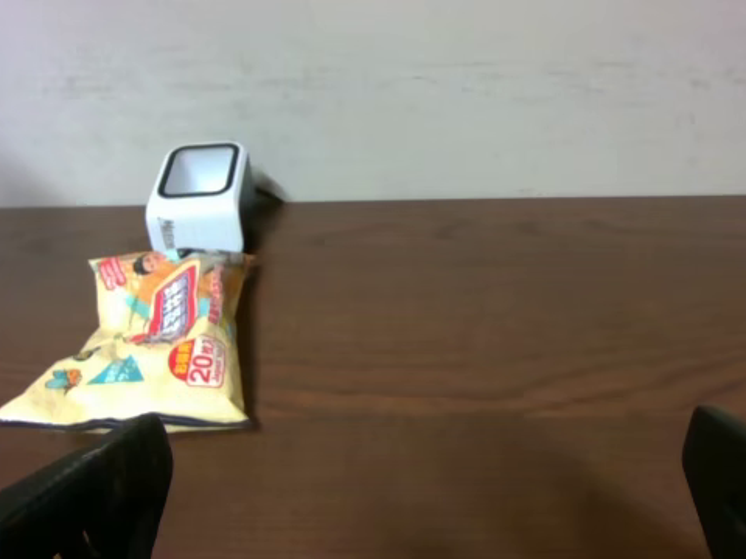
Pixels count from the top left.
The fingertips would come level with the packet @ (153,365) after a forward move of 17.7 centimetres.
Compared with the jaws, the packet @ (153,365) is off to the left.
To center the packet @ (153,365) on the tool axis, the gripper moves 16.0 centimetres to the left and 10.1 centimetres down.
